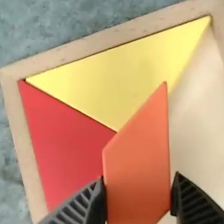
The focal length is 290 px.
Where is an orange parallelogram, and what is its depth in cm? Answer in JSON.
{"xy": [135, 175], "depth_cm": 11.8}
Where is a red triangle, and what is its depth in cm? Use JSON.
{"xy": [64, 149], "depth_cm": 15.1}
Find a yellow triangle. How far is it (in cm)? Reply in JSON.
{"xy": [106, 85], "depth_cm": 15.1}
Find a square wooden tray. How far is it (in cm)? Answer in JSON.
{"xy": [125, 32], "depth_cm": 15.5}
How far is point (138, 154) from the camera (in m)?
0.116
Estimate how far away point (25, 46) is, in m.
0.165
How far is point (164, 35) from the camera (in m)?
0.149
